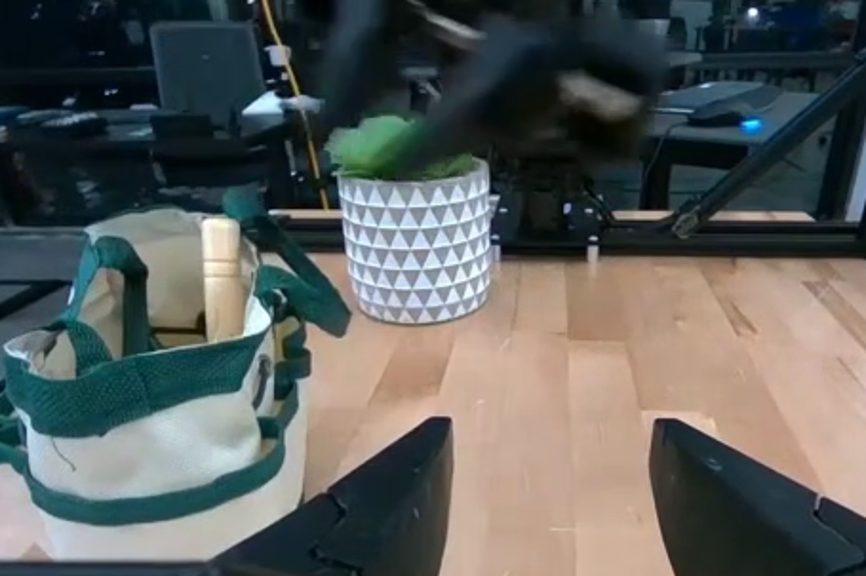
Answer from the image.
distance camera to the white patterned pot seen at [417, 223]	50.6 centimeters
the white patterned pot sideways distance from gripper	7.3 centimeters to the left
